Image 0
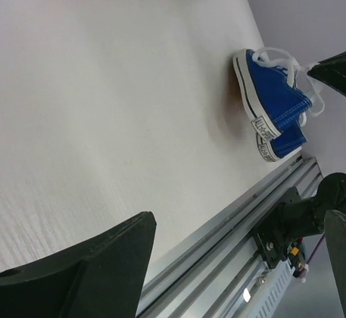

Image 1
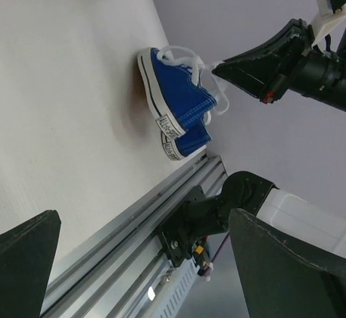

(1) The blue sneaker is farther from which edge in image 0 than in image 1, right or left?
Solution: left
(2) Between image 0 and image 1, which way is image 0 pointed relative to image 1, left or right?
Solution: left
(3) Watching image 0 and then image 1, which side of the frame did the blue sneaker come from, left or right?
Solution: right
